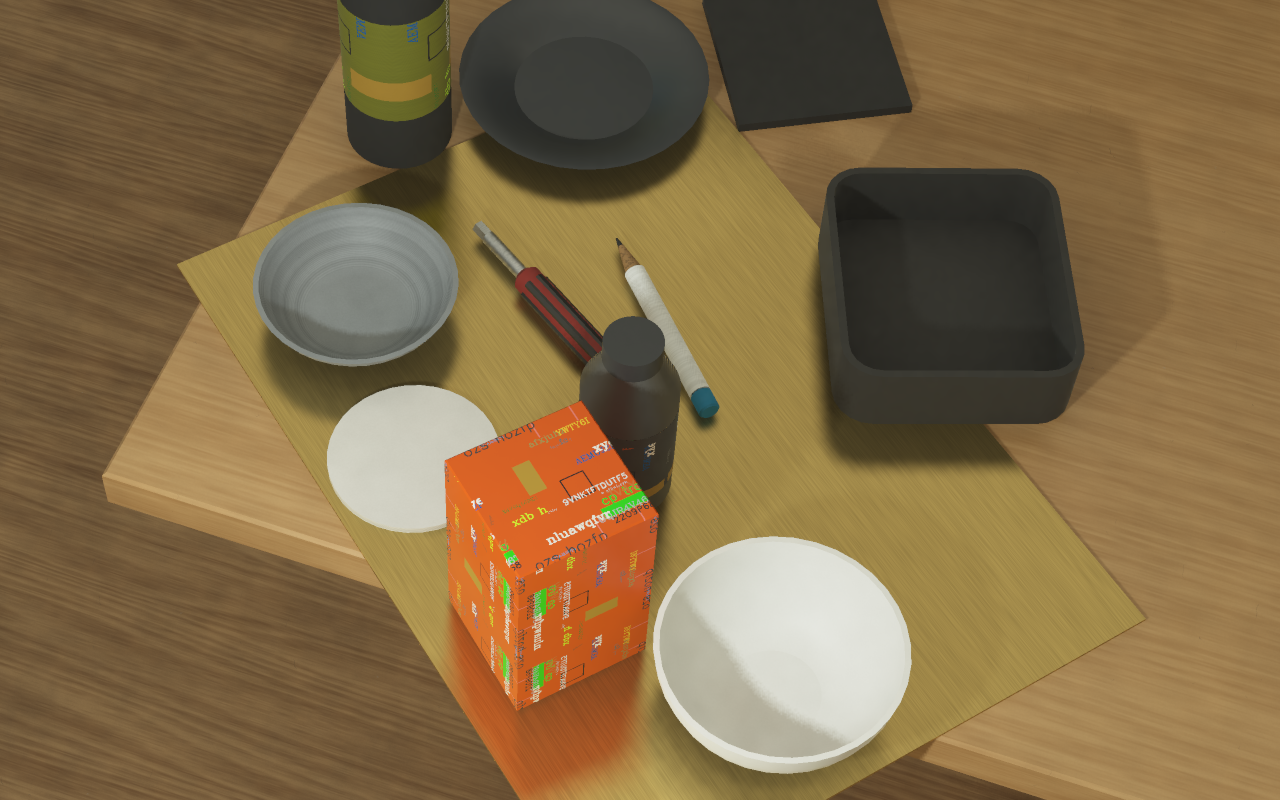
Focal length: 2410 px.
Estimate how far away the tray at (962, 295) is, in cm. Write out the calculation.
True size ≈ 13.3 cm
Opposite edges: (823, 295), (1075, 295)
Size in the image = 1075 - 823 = 252 px
Distance from the camera = focal length · true size / size in the image = 2410 · 13.3 / 252 = 127.2 cm
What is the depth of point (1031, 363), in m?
1.302
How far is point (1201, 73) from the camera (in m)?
1.439
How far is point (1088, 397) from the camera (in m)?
1.296
